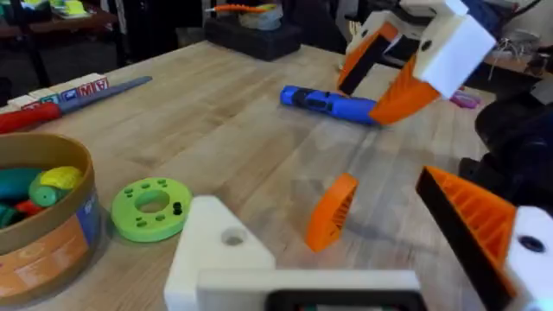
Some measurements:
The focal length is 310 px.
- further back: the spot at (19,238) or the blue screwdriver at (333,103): The blue screwdriver at (333,103)
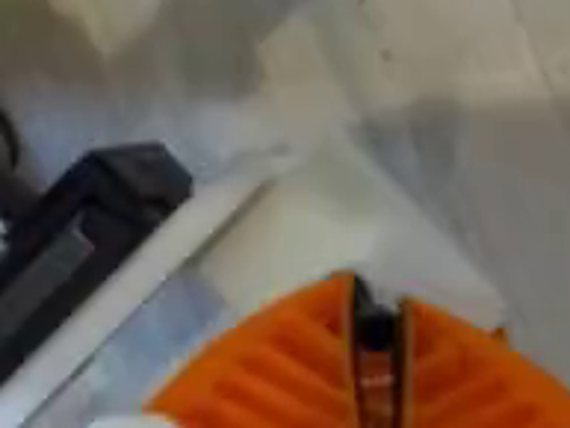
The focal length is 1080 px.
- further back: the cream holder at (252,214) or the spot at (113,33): The spot at (113,33)
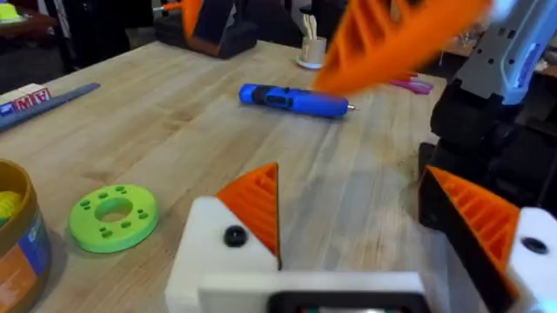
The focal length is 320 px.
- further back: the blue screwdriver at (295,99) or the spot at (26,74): The spot at (26,74)
